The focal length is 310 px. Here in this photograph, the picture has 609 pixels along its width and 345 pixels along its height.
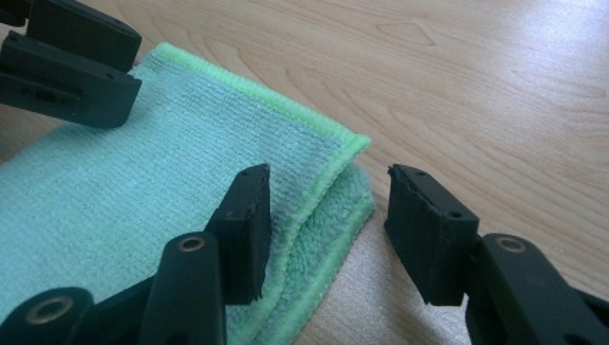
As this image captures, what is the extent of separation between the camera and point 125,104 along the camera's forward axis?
11.9 centimetres

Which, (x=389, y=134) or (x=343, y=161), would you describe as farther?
(x=389, y=134)

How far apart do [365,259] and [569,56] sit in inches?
5.52

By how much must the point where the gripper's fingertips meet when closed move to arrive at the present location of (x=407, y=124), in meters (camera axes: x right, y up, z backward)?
(0.035, 0.027, -0.019)

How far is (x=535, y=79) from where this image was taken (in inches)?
5.52

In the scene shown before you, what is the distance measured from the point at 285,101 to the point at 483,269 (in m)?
0.075

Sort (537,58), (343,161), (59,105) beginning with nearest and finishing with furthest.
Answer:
(343,161)
(59,105)
(537,58)

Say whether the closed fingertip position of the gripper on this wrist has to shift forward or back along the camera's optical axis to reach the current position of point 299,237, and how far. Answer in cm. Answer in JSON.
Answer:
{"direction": "back", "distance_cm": 2.3}

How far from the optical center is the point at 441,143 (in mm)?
126

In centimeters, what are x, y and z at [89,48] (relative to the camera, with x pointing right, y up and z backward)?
(-9.7, 5.6, -14.0)

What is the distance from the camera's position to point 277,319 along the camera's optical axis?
79mm

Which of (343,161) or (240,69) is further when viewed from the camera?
(240,69)

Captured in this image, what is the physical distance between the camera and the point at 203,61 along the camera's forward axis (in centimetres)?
12.6

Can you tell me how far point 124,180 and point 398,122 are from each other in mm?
106

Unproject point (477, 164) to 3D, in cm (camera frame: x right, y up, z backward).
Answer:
(6.7, 0.3, -12.0)

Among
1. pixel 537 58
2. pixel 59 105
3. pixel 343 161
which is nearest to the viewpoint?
pixel 343 161

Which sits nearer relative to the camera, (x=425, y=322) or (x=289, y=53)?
(x=425, y=322)

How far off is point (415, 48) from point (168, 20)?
0.137m

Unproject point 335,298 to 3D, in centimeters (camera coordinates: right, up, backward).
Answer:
(1.0, -4.0, -9.9)

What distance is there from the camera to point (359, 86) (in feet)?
0.471

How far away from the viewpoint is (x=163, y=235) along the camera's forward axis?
0.297ft

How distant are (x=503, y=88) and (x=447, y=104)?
0.028m

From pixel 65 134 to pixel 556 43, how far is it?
21.9 centimetres

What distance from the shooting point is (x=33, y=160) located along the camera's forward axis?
0.340ft

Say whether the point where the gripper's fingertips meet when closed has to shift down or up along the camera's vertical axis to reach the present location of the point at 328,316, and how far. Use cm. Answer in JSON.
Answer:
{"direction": "down", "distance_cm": 3.8}

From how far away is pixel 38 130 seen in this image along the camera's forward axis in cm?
14.1

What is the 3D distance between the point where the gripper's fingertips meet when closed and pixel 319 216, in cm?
2.2
